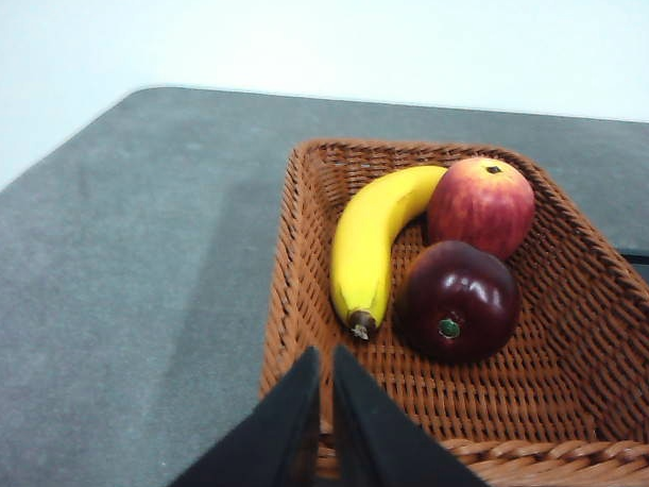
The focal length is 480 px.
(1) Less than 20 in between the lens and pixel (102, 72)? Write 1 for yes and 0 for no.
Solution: 0
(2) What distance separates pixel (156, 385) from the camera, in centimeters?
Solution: 25.4 cm.
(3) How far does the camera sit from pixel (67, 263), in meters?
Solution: 0.337 m.
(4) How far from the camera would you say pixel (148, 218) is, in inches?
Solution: 15.5 in.
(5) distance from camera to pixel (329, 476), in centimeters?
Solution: 16.0 cm.
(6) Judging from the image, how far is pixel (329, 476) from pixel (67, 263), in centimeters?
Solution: 26.0 cm.
